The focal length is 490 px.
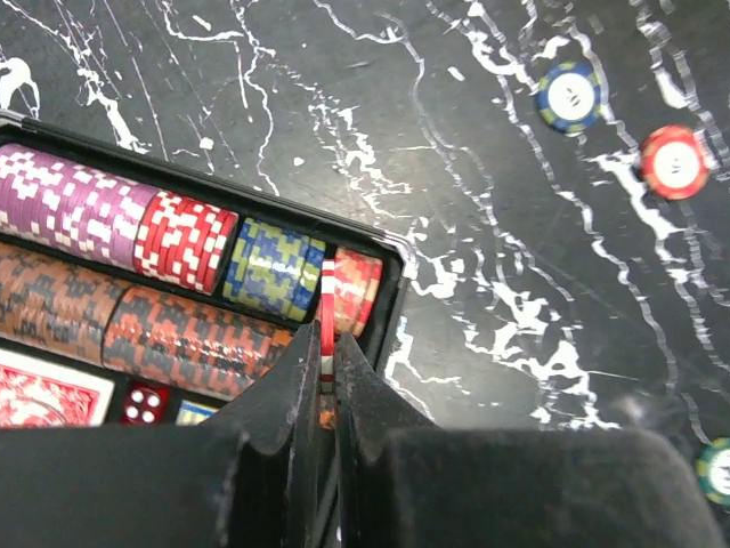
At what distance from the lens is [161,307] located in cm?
20.7

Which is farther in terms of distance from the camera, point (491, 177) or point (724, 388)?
point (724, 388)

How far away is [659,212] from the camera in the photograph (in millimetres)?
300

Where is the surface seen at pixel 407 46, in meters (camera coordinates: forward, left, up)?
(0.275, -0.023, 0.126)

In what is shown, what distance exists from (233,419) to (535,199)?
248mm

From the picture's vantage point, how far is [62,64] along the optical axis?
0.242 meters

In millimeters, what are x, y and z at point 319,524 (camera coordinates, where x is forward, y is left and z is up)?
(220, 21, -113)

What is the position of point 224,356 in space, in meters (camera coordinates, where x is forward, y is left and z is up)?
(0.208, 0.060, -0.035)

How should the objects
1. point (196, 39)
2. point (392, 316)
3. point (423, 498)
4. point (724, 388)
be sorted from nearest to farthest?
point (423, 498)
point (392, 316)
point (196, 39)
point (724, 388)

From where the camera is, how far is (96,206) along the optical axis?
0.652 ft

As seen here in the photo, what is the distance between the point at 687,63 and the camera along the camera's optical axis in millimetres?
306

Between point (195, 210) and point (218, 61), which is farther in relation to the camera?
point (218, 61)

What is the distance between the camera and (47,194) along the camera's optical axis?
0.638ft

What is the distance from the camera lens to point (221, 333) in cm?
21.0

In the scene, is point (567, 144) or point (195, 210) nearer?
point (195, 210)

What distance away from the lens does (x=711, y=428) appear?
302mm

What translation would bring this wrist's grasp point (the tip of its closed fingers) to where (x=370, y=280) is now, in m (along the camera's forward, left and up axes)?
(0.072, -0.014, 0.016)

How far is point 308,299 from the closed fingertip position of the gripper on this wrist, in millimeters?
69

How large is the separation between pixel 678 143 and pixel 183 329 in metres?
0.292

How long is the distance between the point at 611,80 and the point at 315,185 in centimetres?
18.6

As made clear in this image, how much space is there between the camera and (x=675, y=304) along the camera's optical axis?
0.983 ft

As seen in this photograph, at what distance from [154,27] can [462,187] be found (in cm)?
18.5

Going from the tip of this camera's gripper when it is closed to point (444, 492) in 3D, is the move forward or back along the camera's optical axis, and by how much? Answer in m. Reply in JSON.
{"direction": "back", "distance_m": 0.117}

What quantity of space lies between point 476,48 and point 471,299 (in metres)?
0.141

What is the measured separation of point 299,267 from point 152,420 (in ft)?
0.325

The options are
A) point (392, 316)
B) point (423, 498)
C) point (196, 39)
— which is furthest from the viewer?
point (196, 39)

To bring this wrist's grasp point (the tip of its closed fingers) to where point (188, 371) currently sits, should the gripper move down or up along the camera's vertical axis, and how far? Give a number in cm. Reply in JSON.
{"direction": "down", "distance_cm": 2.3}
